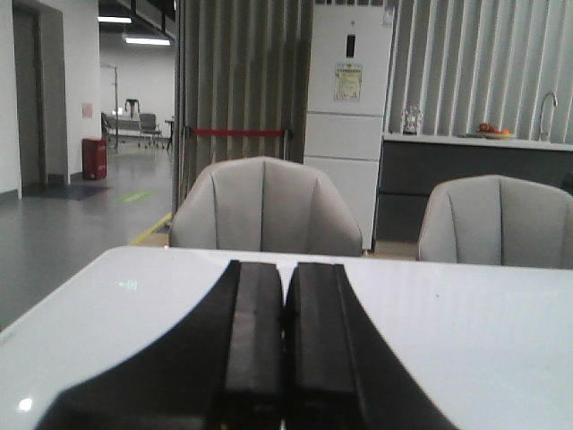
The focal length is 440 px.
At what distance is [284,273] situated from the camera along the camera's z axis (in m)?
0.81

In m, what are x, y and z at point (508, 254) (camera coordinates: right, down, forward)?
(0.556, 0.150, 1.114)

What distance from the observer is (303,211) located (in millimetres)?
1192

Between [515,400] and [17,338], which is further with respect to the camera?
[17,338]

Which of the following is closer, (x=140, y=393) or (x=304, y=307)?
(x=140, y=393)

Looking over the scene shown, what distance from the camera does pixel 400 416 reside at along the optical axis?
66 mm

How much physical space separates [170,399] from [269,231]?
1.15 m

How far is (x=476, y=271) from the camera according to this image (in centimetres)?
88.5

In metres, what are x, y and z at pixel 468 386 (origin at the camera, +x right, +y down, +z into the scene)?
(0.203, 0.214, 0.496)

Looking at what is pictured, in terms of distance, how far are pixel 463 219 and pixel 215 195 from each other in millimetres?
639

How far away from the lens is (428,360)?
54.5 centimetres

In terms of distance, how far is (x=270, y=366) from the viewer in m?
0.08

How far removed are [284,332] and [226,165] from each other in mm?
1152

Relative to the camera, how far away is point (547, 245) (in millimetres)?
1079

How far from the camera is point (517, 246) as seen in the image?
1.11 m

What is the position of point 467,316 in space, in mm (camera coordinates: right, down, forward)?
(277, 186, 679)

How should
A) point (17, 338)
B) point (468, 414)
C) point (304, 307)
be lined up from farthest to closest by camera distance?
1. point (17, 338)
2. point (468, 414)
3. point (304, 307)

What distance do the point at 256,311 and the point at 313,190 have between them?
111.3 cm

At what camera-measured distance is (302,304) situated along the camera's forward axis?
9.5 cm

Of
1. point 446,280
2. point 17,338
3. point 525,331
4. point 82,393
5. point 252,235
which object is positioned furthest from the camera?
point 252,235

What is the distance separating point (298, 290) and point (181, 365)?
0.04 metres

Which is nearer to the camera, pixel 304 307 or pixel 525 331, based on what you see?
pixel 304 307

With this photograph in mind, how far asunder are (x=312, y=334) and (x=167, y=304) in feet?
2.05
